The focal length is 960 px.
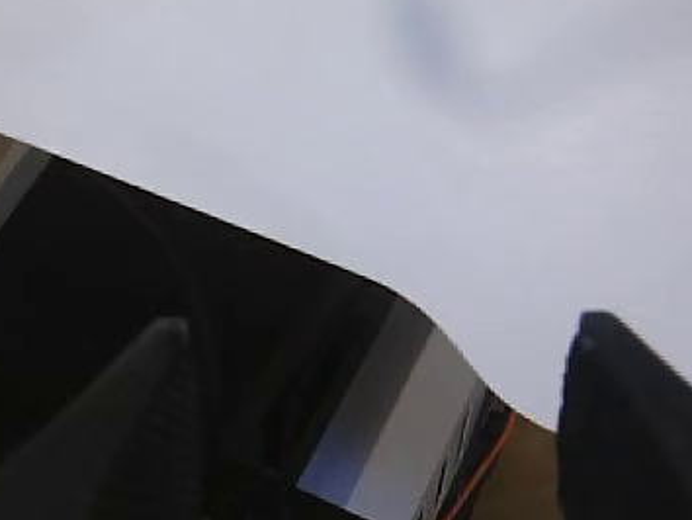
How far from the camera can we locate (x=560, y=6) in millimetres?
238

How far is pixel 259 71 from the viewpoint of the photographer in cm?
26.8

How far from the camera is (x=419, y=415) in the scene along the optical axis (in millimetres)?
677

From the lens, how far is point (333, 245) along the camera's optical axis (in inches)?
11.18

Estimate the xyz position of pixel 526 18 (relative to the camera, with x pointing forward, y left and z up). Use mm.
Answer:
(241, -47, 62)

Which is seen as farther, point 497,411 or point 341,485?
point 497,411

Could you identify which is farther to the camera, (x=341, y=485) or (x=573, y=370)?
(x=341, y=485)

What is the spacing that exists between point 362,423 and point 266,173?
0.383m

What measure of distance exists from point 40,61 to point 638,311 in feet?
0.616

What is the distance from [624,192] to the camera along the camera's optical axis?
25.3cm

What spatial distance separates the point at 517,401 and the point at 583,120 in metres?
0.089

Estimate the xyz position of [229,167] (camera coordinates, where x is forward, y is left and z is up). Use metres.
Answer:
(0.283, 0.034, 0.027)

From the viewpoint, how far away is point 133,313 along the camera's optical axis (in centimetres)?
50.2

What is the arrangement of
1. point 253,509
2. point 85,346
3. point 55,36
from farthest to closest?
point 85,346 → point 253,509 → point 55,36

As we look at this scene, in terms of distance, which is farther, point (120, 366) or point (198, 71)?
point (198, 71)

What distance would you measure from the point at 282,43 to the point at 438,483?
1.803ft

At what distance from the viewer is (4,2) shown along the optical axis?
28.0cm

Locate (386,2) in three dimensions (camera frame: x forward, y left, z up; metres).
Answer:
(0.249, -0.011, 0.068)

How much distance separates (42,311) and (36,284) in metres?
0.021

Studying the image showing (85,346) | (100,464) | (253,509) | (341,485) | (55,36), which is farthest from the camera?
(341,485)

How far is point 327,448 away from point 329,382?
0.134 ft

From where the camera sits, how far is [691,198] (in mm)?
249

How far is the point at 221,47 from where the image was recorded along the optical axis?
0.878ft
